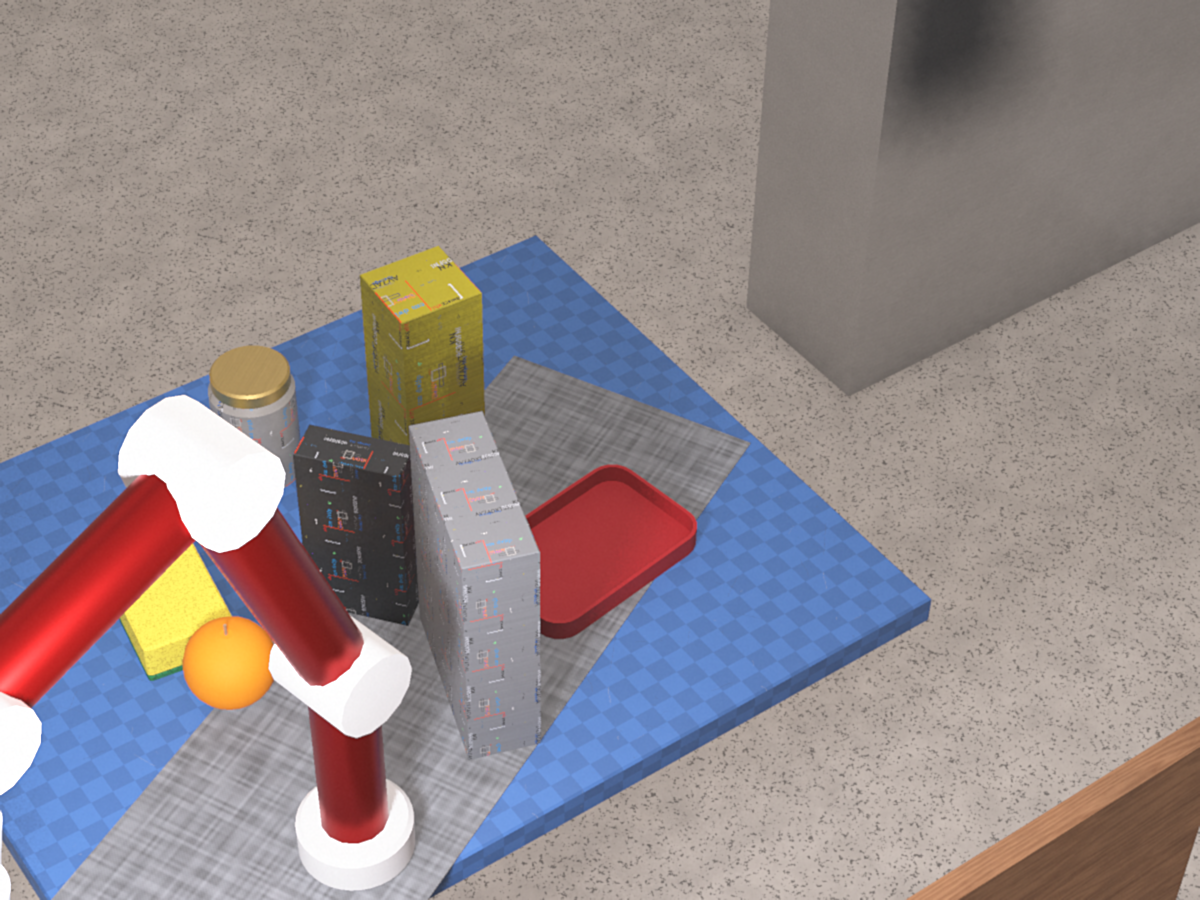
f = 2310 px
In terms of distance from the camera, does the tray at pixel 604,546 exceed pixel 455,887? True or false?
False.
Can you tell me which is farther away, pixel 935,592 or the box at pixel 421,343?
Pixel 935,592, by depth.
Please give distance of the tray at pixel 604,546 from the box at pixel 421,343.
Somewhere around 0.8 ft.
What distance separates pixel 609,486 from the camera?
Depth: 6.5 ft.
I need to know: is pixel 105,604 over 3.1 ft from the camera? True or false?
True.
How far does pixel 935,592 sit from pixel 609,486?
Around 3.5 ft.
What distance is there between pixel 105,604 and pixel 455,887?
Just about 4.5 ft.
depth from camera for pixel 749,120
12.0 ft from the camera.
